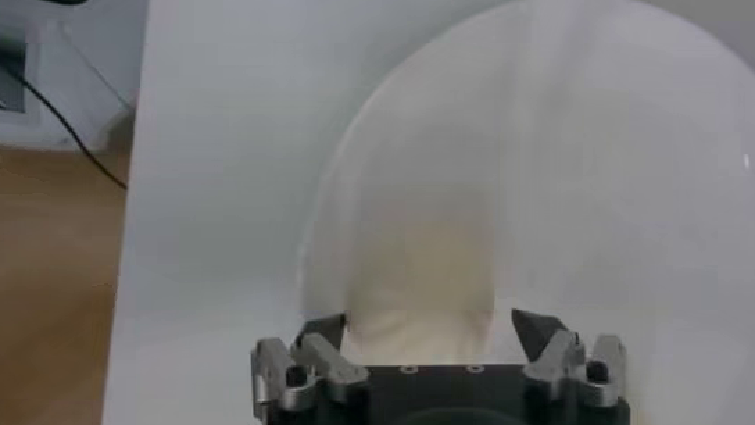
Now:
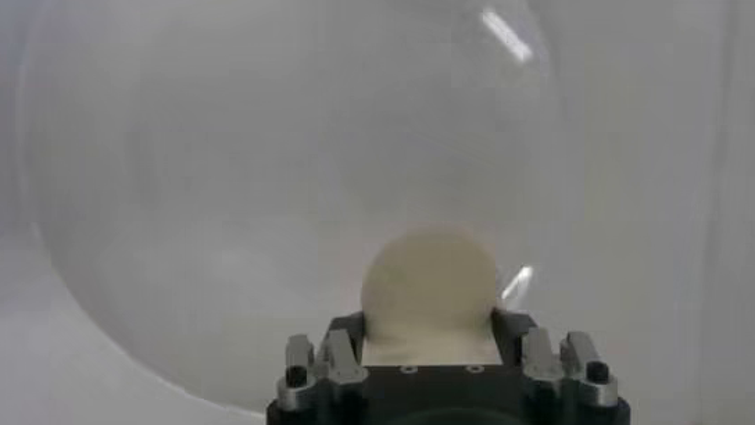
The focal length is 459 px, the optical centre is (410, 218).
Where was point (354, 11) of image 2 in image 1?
[618, 141]
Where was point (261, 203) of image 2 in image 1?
[496, 323]
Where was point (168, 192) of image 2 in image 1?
[414, 300]
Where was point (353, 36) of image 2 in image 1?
[613, 165]
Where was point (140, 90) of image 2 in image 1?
[411, 200]
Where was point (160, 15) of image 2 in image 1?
[444, 132]
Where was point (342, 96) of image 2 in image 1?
[591, 223]
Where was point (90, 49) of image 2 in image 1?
[379, 158]
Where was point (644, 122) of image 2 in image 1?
out of view
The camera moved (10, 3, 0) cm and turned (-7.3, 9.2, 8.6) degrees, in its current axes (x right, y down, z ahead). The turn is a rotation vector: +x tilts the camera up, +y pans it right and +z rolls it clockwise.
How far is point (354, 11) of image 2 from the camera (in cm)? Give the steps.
In image 1: (618, 141)
Lens distortion: small
With the camera's turn undone = (618, 141) rotated by (7.3, -9.2, -8.6) degrees = (522, 61)
Shift in x = 522 - 354 = 168 px
Pixels from centre = 522 - 410 = 112 px
Depth = (focal length × move right - pixels from centre × move ahead) / shift = (459 × 10 - 112 × 0) / 168 = (4590 - 0) / 168 = 4590 / 168 = 27.3 cm
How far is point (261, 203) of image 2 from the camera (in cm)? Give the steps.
In image 1: (496, 323)
Lens distortion: small
With the camera's turn undone = (496, 323) rotated by (7.3, -9.2, -8.6) degrees = (430, 254)
Shift in x = 430 - 261 = 169 px
Pixels from centre = 430 - 410 = 20 px
Depth = (focal length × move right - pixels from centre × move ahead) / shift = (459 × 10 - 20 × 0) / 169 = (4590 - 0) / 169 = 4590 / 169 = 27.2 cm
